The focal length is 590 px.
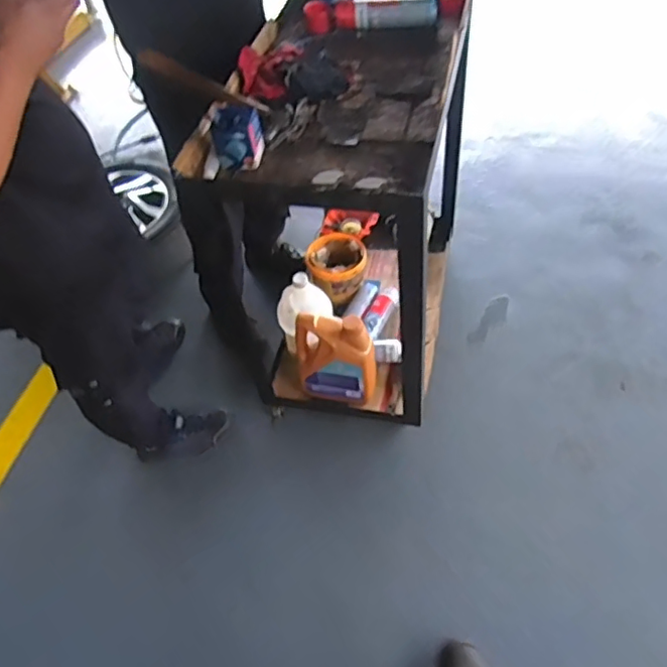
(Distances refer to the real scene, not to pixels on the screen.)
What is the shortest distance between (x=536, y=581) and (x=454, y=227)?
43.41 inches

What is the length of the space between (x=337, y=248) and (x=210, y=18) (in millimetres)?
698

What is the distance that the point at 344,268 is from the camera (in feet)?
5.760

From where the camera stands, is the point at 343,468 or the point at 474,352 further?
the point at 474,352

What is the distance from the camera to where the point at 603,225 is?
1.962 meters

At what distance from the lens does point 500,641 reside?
4.341ft

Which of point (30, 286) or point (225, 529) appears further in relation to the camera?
point (225, 529)

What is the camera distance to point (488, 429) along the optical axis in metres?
1.554

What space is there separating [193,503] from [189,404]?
27.0 centimetres

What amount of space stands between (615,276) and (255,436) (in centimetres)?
116.9

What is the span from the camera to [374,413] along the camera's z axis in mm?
1531

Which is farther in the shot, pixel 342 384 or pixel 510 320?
pixel 510 320

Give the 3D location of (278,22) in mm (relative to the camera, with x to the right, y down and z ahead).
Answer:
(-125, -711, 1366)

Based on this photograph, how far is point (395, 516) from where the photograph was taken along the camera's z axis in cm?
149.7

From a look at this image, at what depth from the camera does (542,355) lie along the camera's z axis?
1692 millimetres

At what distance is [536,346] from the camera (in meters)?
1.713

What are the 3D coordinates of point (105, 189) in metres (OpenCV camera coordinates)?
(-0.402, -0.253, 1.061)

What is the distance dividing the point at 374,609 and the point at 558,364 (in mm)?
834

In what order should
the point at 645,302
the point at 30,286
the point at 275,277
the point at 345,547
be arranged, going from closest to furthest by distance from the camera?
the point at 30,286
the point at 345,547
the point at 645,302
the point at 275,277

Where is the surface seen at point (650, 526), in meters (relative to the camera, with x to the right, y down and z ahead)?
(0.761, 0.464, 1.374)

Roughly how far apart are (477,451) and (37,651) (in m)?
1.184

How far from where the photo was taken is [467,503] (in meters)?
1.467

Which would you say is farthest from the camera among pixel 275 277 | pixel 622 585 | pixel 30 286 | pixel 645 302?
pixel 275 277
